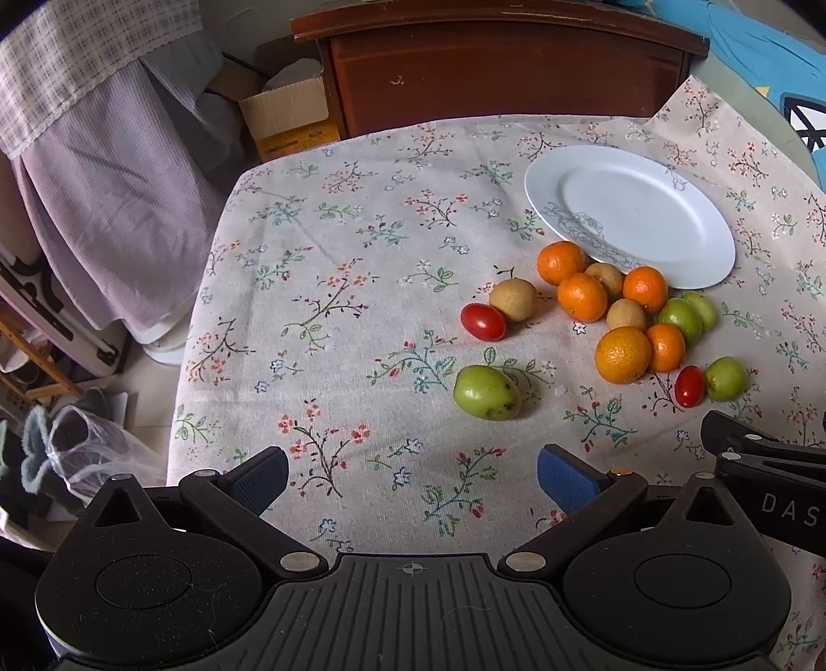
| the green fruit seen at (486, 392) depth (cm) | 19.2 |
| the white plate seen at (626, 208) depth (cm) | 29.2 |
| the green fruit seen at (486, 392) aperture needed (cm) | 3.6 |
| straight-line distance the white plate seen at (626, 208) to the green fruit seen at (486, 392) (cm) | 24.0 |
